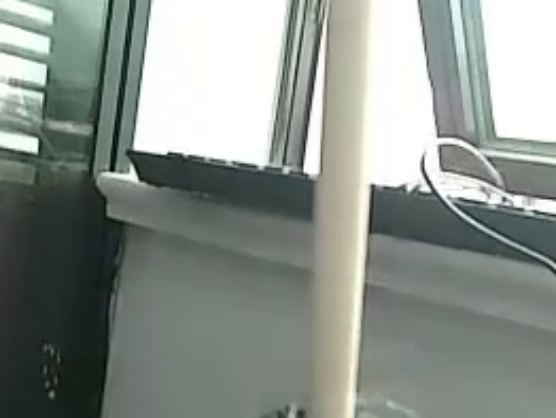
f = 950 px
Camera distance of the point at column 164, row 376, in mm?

676 mm

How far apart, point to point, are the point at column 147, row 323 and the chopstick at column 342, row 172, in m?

0.594 m

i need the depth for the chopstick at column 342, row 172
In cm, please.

11.3 cm

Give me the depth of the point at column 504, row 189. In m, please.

0.898 m

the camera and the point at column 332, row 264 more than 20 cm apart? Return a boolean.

False

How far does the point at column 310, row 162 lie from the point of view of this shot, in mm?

811 mm

